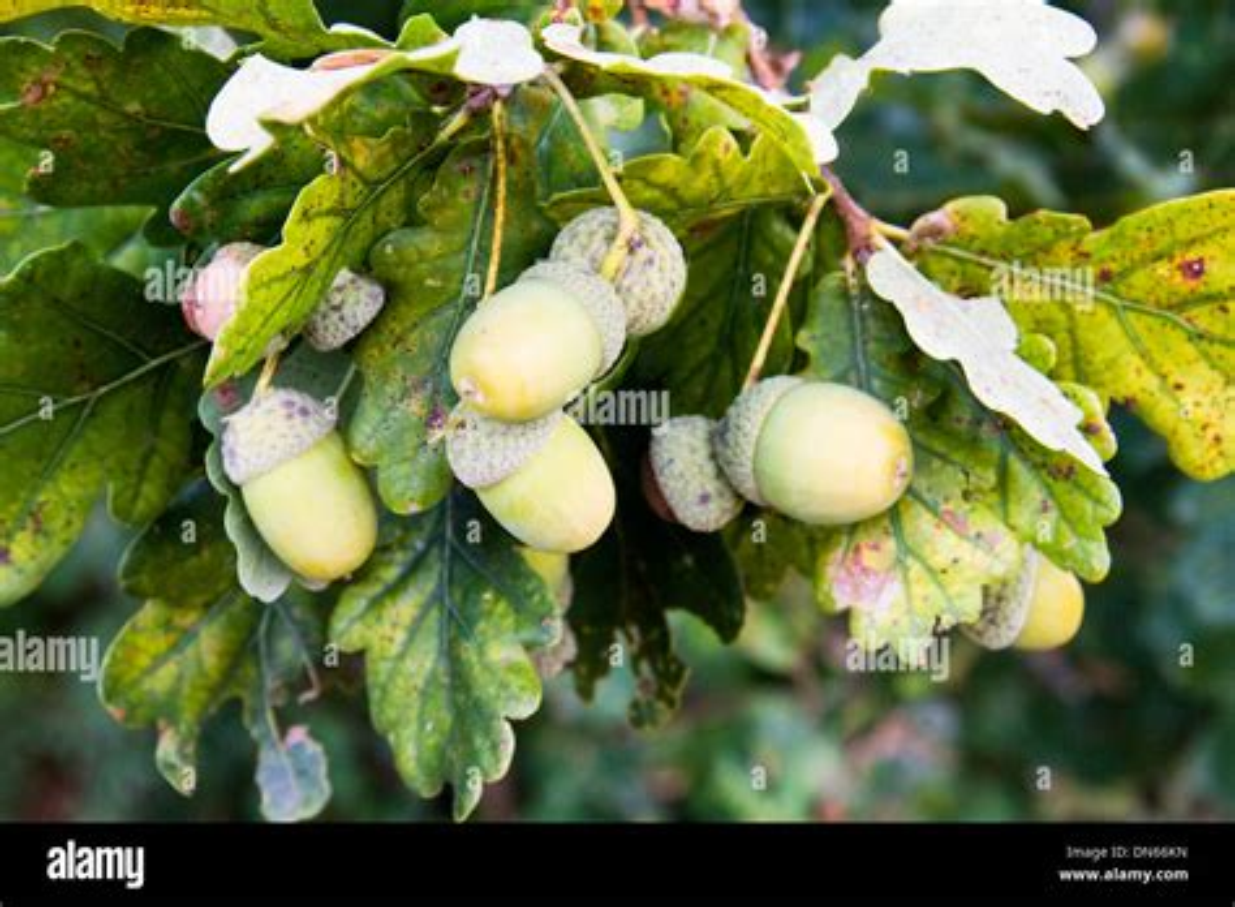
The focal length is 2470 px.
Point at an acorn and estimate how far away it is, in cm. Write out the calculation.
Location: (814, 452)
Opposite edges: (717, 428), (910, 473)
Size in the image = √((910 - 717)² + (473 - 428)²) = 198 px
True size ≈ 2.7 cm
Depth = focal length · true size / size in the image = 2470 · 2.7 / 198 = 33.7 cm
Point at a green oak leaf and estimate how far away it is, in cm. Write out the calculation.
Location: (441, 308)
Opposite edges: (379, 491), (525, 89)
Size in the image = √((525 - 379)² + (491 - 89)²) = 428 px
True size ≈ 5.9 cm
Depth = focal length · true size / size in the image = 2470 · 5.9 / 428 = 34.0 cm
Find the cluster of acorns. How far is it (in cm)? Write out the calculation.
Location: (558, 460)
Opposite edges: (191, 319), (1074, 577)
Size in the image = √((1074 - 191)² + (577 - 319)²) = 920 px
True size ≈ 12.6 cm
Depth = focal length · true size / size in the image = 2470 · 12.6 / 920 = 33.8 cm
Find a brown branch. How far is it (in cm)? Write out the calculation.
Location: (853, 217)
Opposite edges: (827, 168), (868, 256)
Size in the image = √((868 - 827)² + (256 - 168)²) = 97 px
True size ≈ 1.4 cm
Depth = focal length · true size / size in the image = 2470 · 1.4 / 97 = 35.6 cm
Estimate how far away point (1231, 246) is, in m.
0.360
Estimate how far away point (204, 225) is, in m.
0.339
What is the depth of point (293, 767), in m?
0.401
